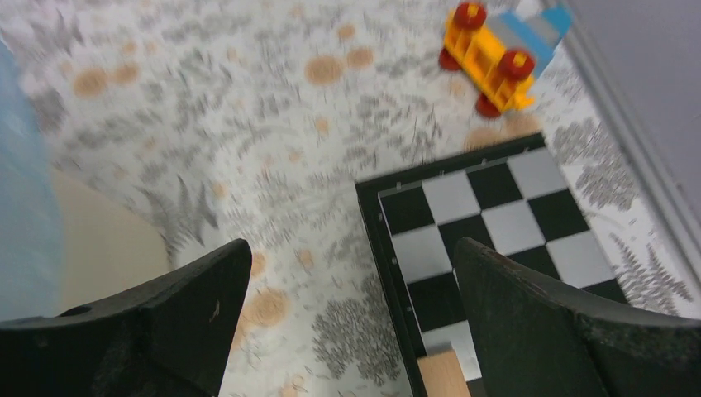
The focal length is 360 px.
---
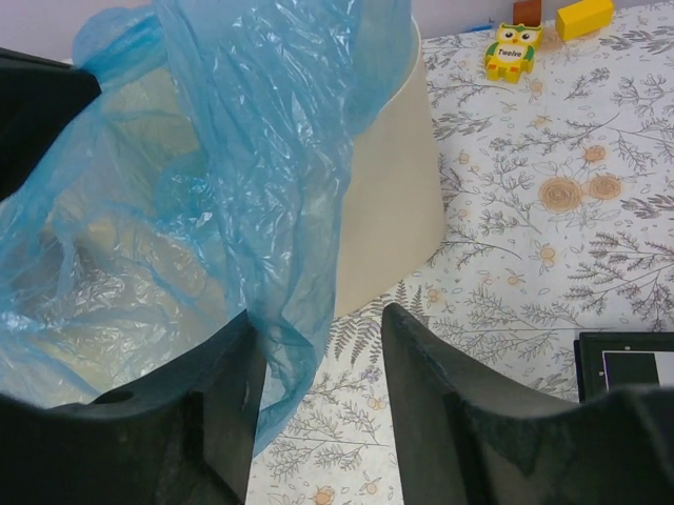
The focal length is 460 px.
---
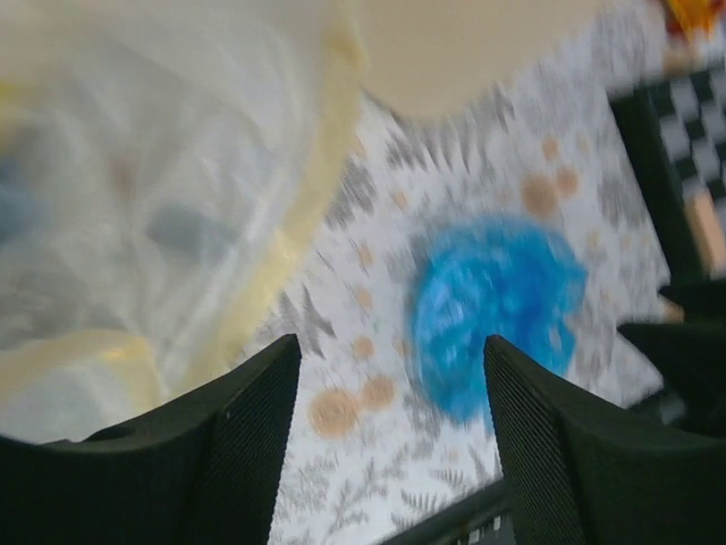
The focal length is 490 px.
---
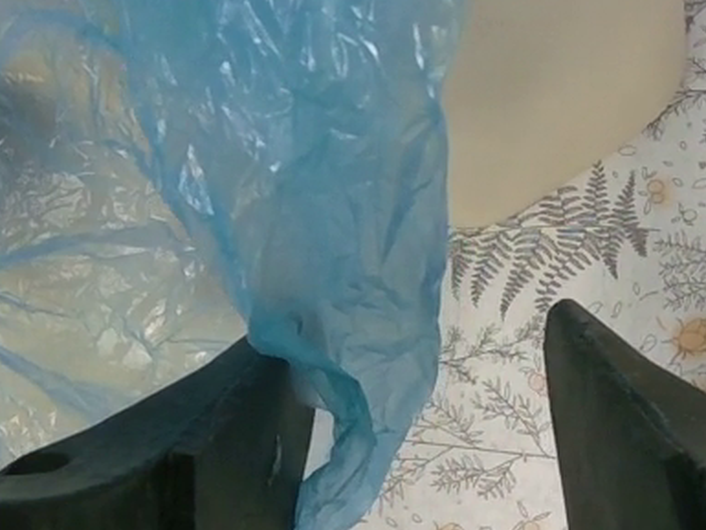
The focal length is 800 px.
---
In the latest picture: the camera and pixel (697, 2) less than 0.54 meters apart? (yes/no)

Yes.

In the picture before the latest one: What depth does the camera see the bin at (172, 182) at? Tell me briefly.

0.346 meters, roughly.

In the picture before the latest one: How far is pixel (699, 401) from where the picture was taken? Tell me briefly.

Pixel (699, 401) sits about 0.289 meters away.

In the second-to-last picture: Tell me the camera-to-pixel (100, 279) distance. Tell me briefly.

0.344 meters.

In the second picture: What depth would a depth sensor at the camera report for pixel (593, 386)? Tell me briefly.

About 0.364 meters.

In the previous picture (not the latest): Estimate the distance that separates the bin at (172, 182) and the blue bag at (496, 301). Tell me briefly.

~0.270 meters

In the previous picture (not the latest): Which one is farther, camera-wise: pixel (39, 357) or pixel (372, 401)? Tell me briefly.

I'd go with pixel (372, 401).

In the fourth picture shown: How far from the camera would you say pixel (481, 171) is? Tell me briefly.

Depth: 0.363 meters.

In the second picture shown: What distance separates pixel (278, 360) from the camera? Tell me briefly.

Approximately 0.138 meters.

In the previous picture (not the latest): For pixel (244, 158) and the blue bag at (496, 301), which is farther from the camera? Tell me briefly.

Looks like the blue bag at (496, 301).

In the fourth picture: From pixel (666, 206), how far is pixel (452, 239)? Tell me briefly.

0.125 meters or so.

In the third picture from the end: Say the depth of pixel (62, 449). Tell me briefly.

Roughly 0.042 meters.

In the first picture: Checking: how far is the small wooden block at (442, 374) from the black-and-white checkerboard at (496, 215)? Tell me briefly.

~0.119 meters

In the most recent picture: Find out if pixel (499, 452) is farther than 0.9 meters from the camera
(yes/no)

No.

